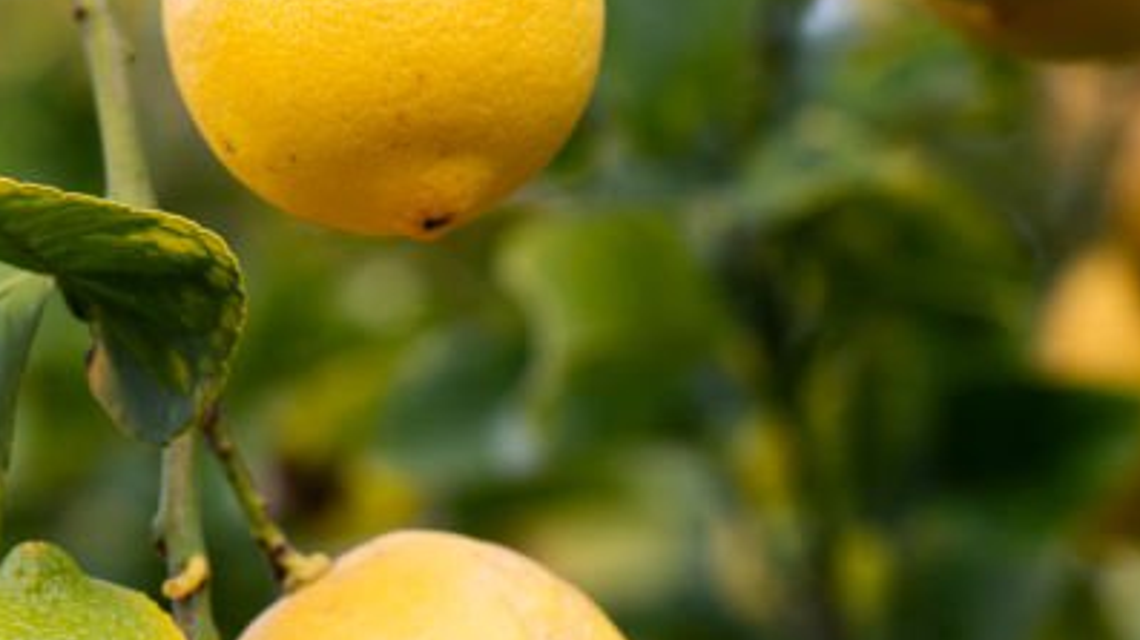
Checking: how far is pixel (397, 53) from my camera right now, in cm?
approximately 67.0 cm

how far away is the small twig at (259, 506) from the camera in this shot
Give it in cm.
approximately 69.0 cm

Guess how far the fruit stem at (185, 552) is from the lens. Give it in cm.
approximately 68.5 cm

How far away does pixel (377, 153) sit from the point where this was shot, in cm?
approximately 67.8 cm

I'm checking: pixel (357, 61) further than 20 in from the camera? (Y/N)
Y

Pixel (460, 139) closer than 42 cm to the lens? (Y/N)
N

